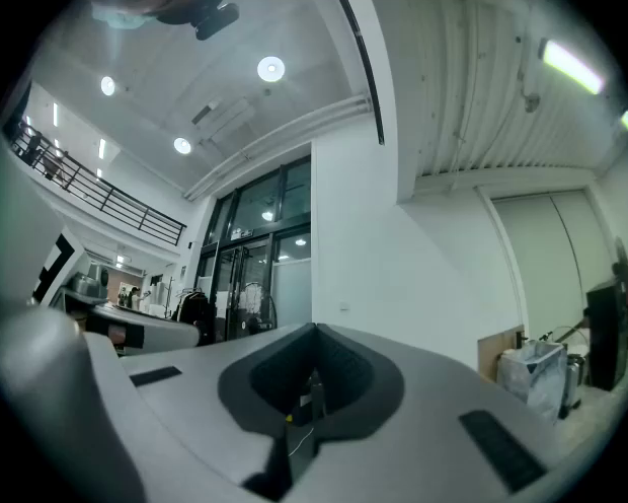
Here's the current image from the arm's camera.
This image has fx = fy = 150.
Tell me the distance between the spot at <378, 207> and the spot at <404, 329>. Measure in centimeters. around 140.3 cm
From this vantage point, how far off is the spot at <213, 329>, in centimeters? around 272.5 cm
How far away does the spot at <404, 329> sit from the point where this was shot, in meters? around 1.228 m
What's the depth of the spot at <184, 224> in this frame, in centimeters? around 460.5 cm
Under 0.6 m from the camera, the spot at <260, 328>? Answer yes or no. no
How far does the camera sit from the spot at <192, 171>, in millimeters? around 4072 mm
